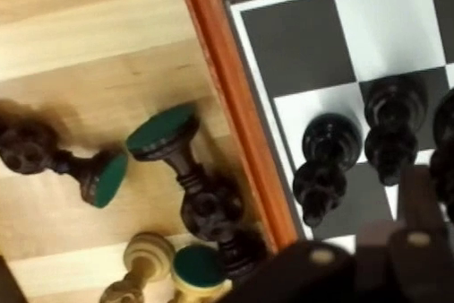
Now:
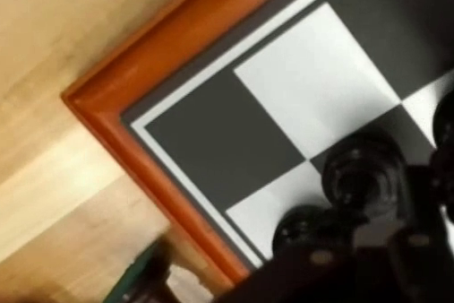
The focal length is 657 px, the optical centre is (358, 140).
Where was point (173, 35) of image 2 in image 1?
out of view
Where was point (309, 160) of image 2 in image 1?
[358, 82]
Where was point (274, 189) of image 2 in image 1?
[321, 95]
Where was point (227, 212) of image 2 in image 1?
[274, 99]
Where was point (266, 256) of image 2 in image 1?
[289, 143]
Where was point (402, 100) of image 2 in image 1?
[446, 64]
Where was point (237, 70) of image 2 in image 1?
out of view
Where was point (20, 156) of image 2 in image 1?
out of view
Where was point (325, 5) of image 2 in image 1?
out of view
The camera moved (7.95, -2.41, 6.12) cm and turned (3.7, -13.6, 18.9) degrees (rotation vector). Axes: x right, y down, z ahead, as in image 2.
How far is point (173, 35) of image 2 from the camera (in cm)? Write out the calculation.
Match in image 1: out of view, so can't triangulate
Estimated depth ≈ 21.9 cm
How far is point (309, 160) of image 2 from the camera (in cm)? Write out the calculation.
Match in image 1: (358, 82)
Lens distortion: small
Without the rotation = (358, 82) rotated by (-3.7, 13.6, -18.9) degrees = (501, 100)
Disparity in x = 501 − 309 = 192 px
Pixels from centre = 501 − 358 = 143 px
Depth = (focal length × move right − pixels from centre × move ahead) ÷ disparity = (657 × 7.95 − 143 × 6.12) ÷ 192 = (5223.15 − 875.16) ÷ 192 = 4347.99 ÷ 192 = 22.6 cm
